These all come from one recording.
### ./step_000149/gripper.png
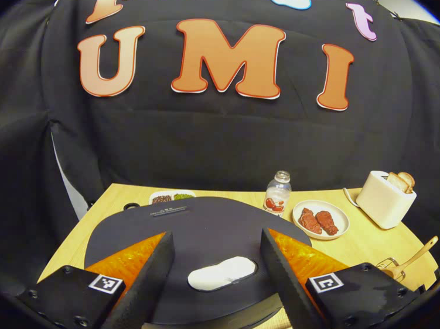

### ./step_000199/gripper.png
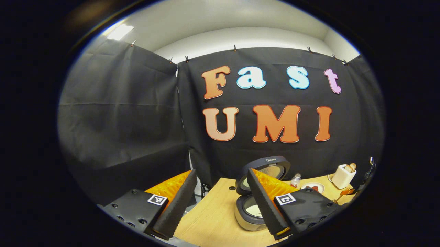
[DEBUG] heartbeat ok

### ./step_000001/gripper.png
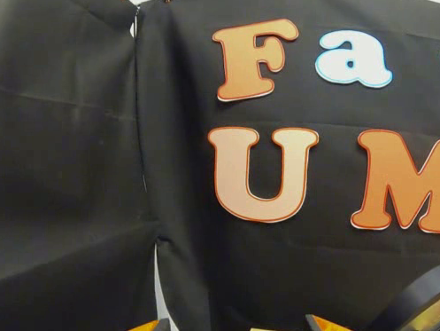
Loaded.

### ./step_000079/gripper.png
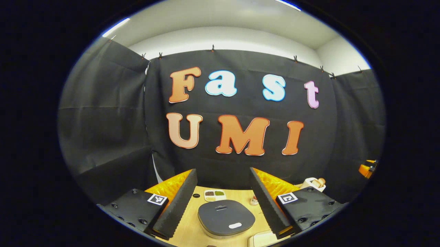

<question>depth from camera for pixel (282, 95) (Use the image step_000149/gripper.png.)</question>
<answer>57 cm</answer>
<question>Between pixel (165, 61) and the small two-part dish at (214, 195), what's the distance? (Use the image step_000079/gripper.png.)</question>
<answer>139 cm</answer>
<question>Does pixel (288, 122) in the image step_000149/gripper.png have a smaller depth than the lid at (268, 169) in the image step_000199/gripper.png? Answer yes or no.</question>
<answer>no</answer>
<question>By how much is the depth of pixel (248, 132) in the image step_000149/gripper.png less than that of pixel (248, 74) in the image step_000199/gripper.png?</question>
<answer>15 cm</answer>
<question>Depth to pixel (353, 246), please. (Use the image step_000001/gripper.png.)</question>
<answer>72 cm</answer>
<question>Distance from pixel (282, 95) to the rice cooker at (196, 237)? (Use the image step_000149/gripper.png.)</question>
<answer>58 cm</answer>
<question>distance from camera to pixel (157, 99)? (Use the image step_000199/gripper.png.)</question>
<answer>77 cm</answer>
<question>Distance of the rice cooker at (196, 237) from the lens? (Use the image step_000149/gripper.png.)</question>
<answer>16 cm</answer>
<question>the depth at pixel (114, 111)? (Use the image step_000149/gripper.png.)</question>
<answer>60 cm</answer>
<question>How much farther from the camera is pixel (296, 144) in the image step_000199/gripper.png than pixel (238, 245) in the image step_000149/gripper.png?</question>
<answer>52 cm</answer>
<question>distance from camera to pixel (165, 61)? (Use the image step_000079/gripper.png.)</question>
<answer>80 cm</answer>
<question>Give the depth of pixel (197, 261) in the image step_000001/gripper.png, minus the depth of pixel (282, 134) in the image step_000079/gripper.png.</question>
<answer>25 cm</answer>
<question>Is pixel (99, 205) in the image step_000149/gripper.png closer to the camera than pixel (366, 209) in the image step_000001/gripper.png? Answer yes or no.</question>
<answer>yes</answer>
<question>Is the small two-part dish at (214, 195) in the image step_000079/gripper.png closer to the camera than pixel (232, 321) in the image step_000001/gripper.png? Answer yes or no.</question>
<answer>yes</answer>
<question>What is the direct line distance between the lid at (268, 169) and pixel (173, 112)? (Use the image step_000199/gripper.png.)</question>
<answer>92 cm</answer>
